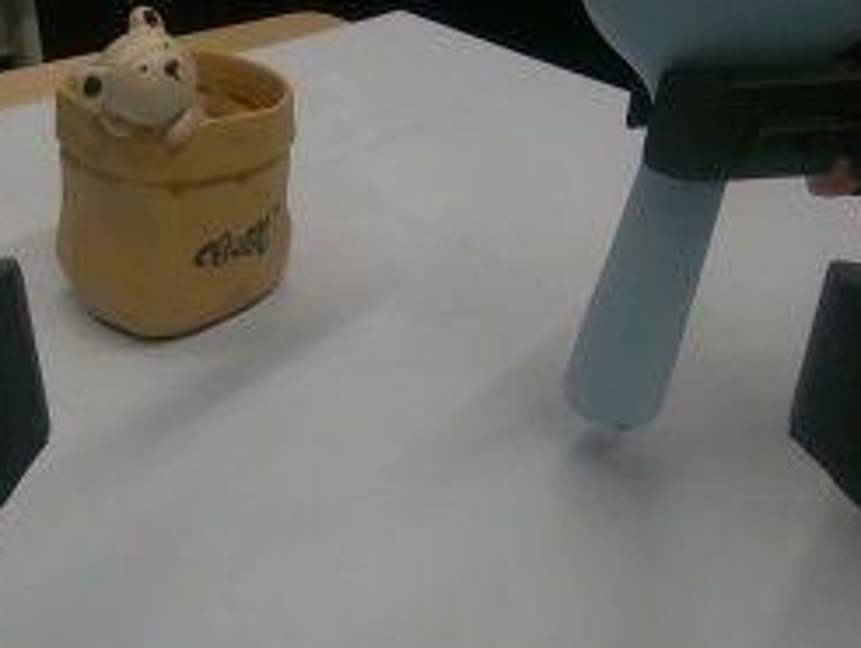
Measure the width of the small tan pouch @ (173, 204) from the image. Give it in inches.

2.8 inches

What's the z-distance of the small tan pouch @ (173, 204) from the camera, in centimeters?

23.7 centimeters

